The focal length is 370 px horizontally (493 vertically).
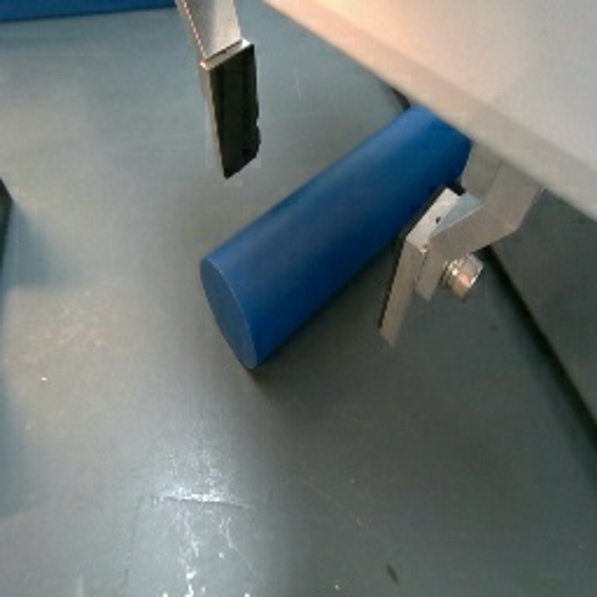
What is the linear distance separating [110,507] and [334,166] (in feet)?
0.466

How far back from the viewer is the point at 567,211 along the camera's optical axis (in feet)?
0.559

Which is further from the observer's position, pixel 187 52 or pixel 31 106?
pixel 187 52

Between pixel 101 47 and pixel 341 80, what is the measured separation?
0.184m

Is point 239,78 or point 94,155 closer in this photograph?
point 239,78

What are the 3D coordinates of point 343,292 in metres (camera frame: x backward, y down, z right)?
(-0.185, -0.002, 0.026)

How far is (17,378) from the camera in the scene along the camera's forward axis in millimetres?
156

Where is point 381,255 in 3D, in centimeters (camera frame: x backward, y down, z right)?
(-19.7, -1.7, 4.8)

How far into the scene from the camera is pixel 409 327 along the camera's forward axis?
0.177 metres

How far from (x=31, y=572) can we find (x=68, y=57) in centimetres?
26.1

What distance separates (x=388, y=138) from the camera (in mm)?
180

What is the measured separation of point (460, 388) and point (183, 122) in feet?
0.669

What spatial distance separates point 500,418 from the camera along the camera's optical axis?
6.26 inches

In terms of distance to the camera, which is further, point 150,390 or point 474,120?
point 150,390

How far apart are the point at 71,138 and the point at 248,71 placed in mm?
142

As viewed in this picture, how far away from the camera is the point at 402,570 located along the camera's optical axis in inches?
5.17

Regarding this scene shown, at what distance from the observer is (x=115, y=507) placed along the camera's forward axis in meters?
0.136

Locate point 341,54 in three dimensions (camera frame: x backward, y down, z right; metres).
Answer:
(-0.287, -0.145, 0.039)

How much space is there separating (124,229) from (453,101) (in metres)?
0.177

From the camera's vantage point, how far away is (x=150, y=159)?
22.2 centimetres

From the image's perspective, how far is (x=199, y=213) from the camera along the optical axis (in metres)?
0.204

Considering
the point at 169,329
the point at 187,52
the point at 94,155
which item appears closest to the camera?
the point at 169,329

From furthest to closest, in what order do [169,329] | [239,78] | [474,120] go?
[169,329] > [239,78] > [474,120]
